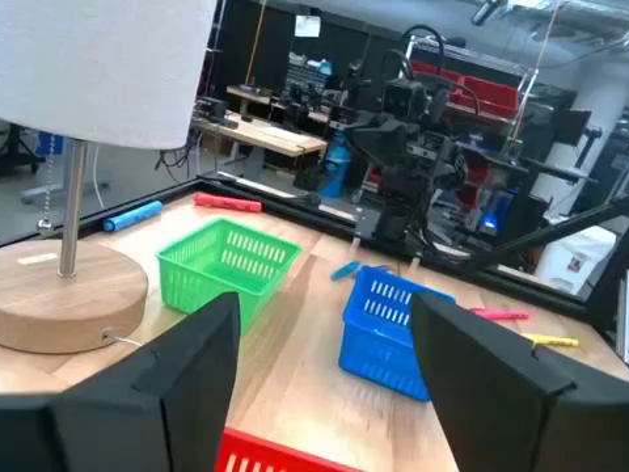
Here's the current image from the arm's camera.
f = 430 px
### Judge whether the surface at column 299, row 116 lies more than 1000 cm away from the camera. Return JSON.
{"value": false}

### Judge whether the surface at column 188, row 240 lies more than 80 cm away from the camera. Return JSON.
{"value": false}

### Judge whether the surface at column 147, row 209 lies more than 100 cm away from the camera. Return JSON.
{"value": false}

### Judge whether the surface at column 236, row 85 lies more than 900 cm away from the camera. Return JSON.
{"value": false}

